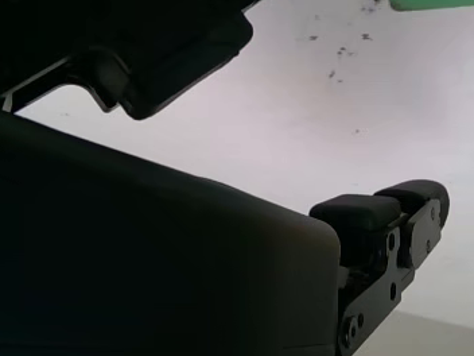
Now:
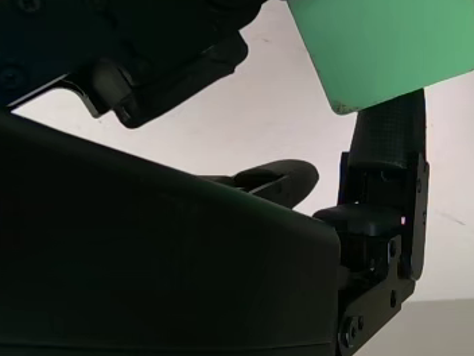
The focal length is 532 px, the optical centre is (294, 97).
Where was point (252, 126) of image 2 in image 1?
out of view
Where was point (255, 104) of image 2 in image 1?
out of view
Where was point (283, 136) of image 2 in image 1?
out of view
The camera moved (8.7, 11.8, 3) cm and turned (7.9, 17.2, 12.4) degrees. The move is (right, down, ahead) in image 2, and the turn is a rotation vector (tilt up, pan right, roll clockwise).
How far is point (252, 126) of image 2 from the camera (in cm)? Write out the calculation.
In image 1: out of view, so can't triangulate
Estimated depth ~ 43.4 cm
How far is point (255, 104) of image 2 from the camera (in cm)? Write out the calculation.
In image 1: out of view, so can't triangulate
Estimated depth ~ 41.6 cm
